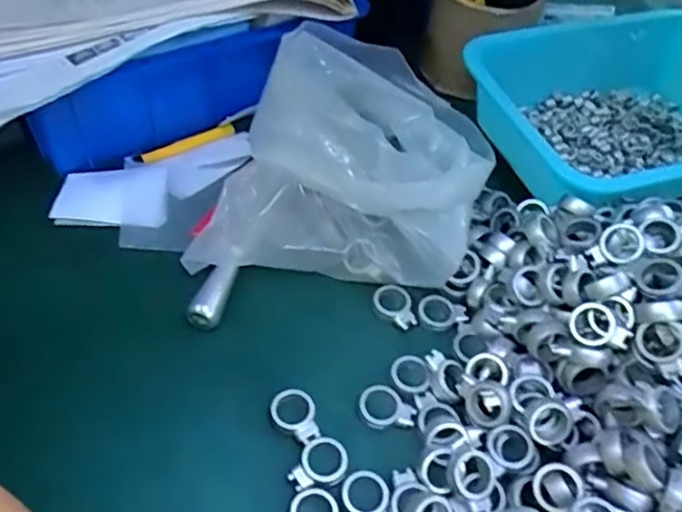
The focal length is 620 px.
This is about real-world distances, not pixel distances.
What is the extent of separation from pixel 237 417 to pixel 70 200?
0.700 ft

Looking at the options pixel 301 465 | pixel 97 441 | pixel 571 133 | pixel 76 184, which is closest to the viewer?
pixel 301 465

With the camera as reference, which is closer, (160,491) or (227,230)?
(160,491)

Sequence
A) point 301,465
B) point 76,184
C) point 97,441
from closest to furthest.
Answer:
point 301,465
point 97,441
point 76,184

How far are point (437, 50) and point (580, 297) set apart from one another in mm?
298

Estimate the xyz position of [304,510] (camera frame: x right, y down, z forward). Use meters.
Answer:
(-0.020, 0.137, 0.332)

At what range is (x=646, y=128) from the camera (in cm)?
56.0

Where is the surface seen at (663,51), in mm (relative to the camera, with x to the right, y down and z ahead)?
(329, -209, 630)

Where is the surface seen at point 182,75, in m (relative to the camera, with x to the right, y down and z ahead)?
(-0.120, -0.136, 0.467)

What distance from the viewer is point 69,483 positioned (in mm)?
373

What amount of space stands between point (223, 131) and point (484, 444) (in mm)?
326

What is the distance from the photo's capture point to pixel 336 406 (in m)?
0.368

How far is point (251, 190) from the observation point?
1.332ft

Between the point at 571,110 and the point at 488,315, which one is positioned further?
the point at 571,110

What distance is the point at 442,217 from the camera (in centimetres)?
38.7

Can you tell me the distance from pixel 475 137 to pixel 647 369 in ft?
0.628

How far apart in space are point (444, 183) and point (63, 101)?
0.260 metres

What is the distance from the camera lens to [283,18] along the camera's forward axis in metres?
0.479

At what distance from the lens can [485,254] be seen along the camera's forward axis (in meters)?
0.431

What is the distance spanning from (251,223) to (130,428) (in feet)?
0.497

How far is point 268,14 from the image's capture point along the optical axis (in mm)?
472

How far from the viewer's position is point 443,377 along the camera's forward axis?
0.382 m

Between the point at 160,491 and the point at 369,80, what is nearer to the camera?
the point at 160,491
